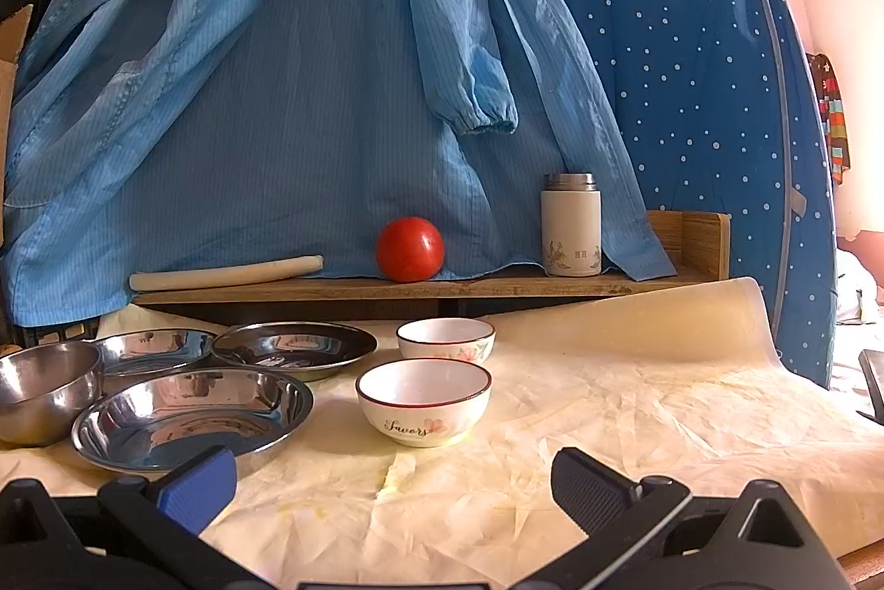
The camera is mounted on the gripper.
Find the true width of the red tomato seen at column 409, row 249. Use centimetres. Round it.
7 centimetres
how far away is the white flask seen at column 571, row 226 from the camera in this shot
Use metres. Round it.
0.48 metres
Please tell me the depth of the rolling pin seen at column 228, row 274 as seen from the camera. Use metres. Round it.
0.54 metres
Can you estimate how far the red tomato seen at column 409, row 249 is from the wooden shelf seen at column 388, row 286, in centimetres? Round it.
4 centimetres
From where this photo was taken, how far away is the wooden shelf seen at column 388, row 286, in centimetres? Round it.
50 centimetres
